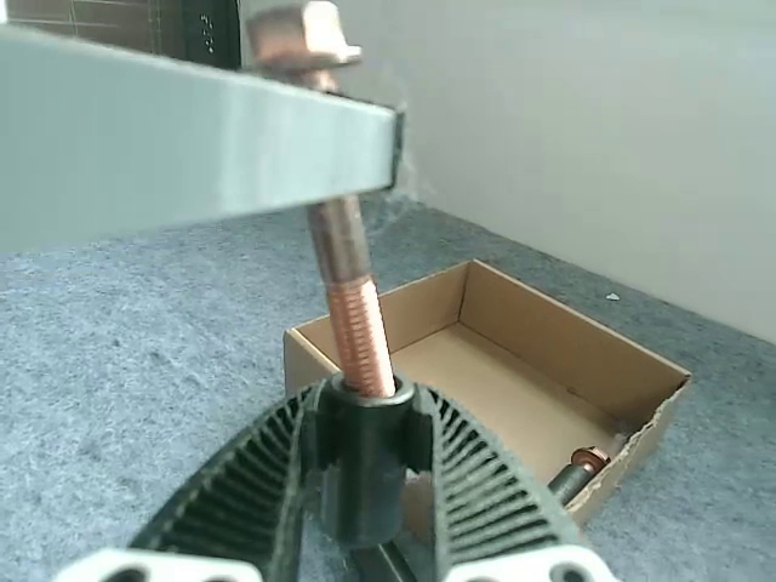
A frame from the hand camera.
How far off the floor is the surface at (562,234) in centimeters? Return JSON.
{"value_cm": 2.3}
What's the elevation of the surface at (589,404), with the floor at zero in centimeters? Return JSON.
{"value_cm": 0.0}
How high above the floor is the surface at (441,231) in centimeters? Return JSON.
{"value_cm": 0.0}
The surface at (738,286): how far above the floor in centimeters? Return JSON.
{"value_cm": 3.3}
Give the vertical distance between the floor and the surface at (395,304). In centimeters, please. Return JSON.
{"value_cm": 4.1}
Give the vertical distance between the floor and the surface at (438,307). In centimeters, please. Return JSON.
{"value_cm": 2.3}
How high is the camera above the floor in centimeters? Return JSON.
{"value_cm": 21.9}
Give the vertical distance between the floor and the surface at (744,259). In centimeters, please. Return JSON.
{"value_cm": 5.5}
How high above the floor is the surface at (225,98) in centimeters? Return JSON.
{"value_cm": 20.5}
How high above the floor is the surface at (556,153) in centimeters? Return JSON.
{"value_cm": 9.2}
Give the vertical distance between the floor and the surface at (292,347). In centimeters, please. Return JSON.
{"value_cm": 4.6}
